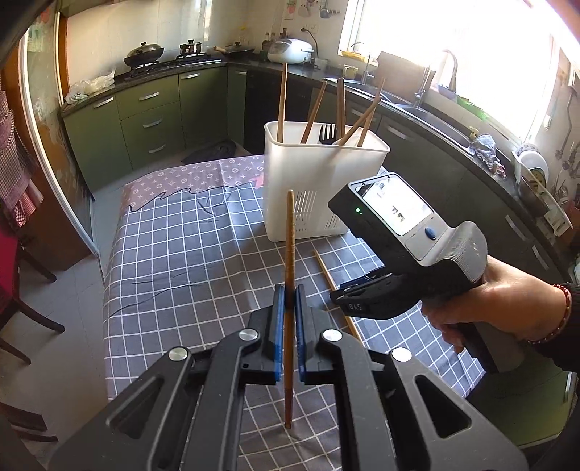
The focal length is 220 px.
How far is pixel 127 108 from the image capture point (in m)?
1.01

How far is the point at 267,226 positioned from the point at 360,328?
0.18 meters

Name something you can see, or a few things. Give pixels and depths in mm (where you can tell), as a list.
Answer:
- black fork (328, 132): 260 mm
- checked tablecloth (174, 254): 288 mm
- dark brown chopstick (289, 254)
- table (120, 319): 212 mm
- wok (143, 54)
- sink (440, 125): 861 mm

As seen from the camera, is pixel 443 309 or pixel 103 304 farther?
pixel 103 304

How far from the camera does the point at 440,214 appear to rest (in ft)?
2.49

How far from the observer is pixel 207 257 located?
0.29 metres

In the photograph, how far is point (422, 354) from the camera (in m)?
0.23

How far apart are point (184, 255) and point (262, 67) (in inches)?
52.10

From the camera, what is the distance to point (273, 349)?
0.247 ft

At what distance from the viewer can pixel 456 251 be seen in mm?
111

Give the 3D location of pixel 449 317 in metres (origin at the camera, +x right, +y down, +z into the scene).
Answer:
(0.104, 0.052, 0.110)

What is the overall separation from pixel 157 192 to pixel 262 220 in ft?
0.71

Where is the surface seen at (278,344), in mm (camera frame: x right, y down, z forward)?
(-4, 40, 78)

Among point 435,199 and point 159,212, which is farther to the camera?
point 435,199

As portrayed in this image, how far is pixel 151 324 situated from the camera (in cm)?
22.0

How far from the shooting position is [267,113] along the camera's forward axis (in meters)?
1.28

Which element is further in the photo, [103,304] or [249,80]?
[249,80]

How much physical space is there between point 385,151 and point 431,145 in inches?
25.58
